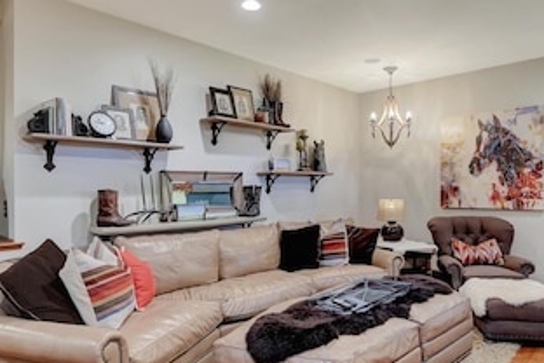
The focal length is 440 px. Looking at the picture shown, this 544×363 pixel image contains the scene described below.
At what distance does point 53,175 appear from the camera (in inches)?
134

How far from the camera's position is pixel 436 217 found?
517 centimetres

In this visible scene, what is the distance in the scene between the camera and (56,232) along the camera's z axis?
3.40m

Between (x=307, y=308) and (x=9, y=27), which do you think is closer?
(x=307, y=308)

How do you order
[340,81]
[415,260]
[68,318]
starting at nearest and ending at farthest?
[68,318]
[415,260]
[340,81]

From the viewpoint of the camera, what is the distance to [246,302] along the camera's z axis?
3159 mm

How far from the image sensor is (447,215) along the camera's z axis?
17.3 ft

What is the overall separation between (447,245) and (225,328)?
8.93 feet

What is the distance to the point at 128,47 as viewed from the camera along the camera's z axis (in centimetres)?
379

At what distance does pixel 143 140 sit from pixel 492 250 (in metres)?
3.52

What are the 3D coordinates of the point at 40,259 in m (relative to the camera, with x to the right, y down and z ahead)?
(-1.24, 0.43, 2.51)

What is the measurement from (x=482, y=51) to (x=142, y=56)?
327 cm

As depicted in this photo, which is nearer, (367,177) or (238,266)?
(238,266)

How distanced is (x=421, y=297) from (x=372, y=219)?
328 cm

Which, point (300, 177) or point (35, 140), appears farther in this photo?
point (300, 177)

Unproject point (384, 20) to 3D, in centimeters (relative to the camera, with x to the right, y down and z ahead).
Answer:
(94, -133, 357)

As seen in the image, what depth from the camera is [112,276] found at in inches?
101

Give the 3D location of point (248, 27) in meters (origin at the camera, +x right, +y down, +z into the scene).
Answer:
(-0.18, -1.33, 3.84)

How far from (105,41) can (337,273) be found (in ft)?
8.93

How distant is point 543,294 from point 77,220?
3.63 metres

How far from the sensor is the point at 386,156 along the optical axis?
234 inches

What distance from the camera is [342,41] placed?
13.5 ft

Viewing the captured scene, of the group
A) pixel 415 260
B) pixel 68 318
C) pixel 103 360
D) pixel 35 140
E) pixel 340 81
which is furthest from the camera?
pixel 340 81
